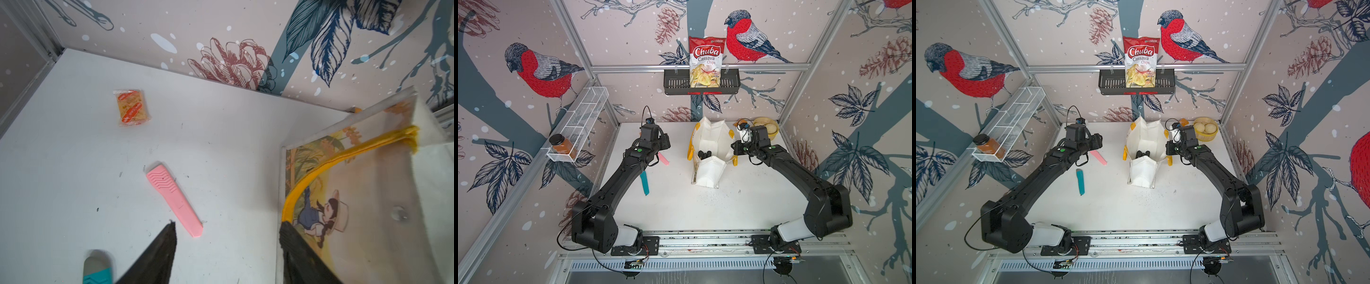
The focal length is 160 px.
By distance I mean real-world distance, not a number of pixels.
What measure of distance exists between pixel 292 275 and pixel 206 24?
0.435 metres

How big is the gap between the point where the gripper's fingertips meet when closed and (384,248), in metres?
0.146

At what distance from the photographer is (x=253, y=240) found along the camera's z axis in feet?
1.000

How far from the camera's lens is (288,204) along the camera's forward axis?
25.3cm

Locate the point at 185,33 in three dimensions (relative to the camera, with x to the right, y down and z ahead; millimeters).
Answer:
(-99, -239, 384)

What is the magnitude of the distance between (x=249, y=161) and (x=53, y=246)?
0.353 m

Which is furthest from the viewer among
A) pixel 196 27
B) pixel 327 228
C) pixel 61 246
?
pixel 196 27

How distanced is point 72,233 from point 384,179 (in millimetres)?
414

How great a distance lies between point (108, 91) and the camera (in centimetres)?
36.0

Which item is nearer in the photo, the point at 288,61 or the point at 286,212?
the point at 286,212

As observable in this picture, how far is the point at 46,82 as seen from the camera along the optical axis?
1.102 feet

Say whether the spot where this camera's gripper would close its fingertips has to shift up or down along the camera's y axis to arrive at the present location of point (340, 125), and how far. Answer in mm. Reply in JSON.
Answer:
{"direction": "up", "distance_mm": 72}

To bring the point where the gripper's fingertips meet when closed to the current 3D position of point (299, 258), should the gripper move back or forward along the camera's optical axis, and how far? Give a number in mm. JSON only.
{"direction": "back", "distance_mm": 25}

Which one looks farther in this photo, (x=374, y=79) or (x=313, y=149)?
(x=374, y=79)

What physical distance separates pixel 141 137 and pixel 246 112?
0.260 meters

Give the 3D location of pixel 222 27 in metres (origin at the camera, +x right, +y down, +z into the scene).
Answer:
(-0.007, -0.246, 0.376)

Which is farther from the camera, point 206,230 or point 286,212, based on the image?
point 206,230

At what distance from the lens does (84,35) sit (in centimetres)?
38.7

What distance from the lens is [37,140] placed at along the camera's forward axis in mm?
287

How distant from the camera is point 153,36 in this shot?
0.390m

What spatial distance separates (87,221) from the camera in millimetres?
256

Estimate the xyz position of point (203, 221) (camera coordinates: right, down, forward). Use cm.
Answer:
(-4.1, 14.5, 29.7)

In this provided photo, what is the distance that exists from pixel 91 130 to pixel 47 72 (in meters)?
0.188

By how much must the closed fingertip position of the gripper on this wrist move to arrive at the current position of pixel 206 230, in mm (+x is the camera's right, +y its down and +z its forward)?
(-36, 107, 197)

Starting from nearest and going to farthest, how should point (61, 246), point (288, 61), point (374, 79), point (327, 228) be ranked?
1. point (327, 228)
2. point (61, 246)
3. point (288, 61)
4. point (374, 79)

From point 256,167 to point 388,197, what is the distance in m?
0.241

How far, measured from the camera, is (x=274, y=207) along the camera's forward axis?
342 millimetres
